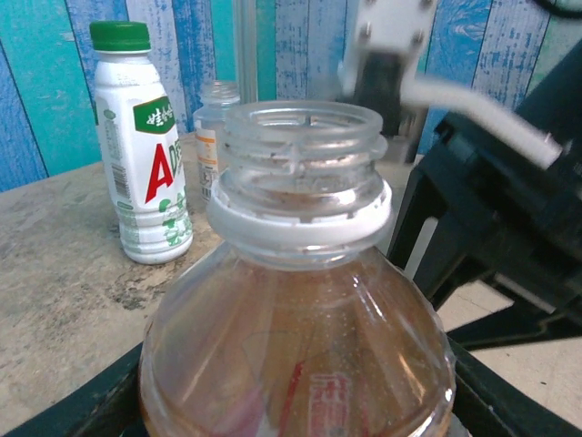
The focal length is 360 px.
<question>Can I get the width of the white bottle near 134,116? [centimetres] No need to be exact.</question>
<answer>6 cm</answer>
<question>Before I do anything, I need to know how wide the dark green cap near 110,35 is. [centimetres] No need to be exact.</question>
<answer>2 cm</answer>
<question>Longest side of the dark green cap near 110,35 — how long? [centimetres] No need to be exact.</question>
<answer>4 cm</answer>
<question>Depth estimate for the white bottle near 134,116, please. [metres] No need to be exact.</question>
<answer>0.27 m</answer>
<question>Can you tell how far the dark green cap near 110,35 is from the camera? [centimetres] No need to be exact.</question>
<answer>25 cm</answer>
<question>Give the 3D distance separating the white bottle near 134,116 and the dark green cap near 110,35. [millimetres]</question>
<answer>55 mm</answer>
